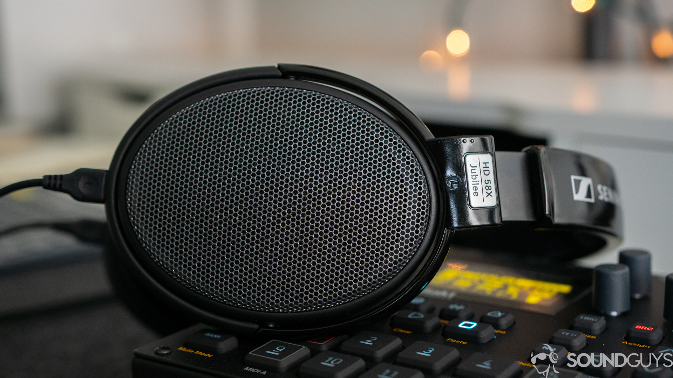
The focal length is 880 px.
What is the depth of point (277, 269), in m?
0.27
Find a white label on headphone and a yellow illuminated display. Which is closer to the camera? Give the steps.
White label on headphone: at (480, 180), depth ≈ 27.1 cm
Yellow illuminated display: at (498, 286), depth ≈ 33.0 cm
Comparison: 27.1 < 33.0
Closer to the camera: white label on headphone
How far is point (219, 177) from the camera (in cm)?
27.3
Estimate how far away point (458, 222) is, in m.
0.27
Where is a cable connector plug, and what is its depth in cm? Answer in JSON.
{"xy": [79, 184], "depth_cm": 29.1}
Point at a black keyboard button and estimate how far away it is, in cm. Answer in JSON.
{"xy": [428, 357], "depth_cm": 25.1}
